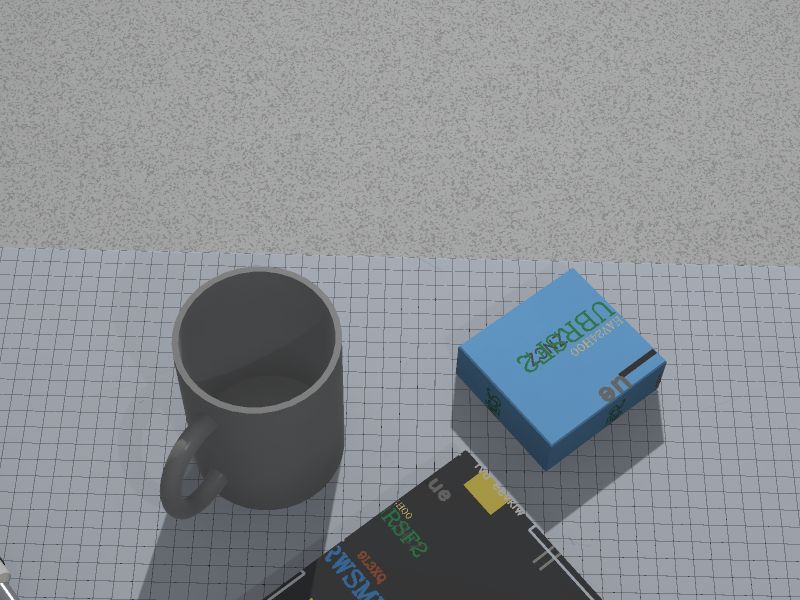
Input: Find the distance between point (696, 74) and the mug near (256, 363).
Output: Roughly 137 cm.
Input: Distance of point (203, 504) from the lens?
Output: Roughly 76 cm.
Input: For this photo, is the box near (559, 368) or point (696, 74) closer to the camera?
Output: The box near (559, 368).
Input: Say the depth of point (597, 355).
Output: Roughly 80 cm.
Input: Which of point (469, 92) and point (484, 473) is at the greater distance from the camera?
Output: Point (469, 92).
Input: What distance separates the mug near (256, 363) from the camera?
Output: Roughly 81 cm.
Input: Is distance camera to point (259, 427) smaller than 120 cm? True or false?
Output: True.
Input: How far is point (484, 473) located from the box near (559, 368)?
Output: Roughly 7 cm.
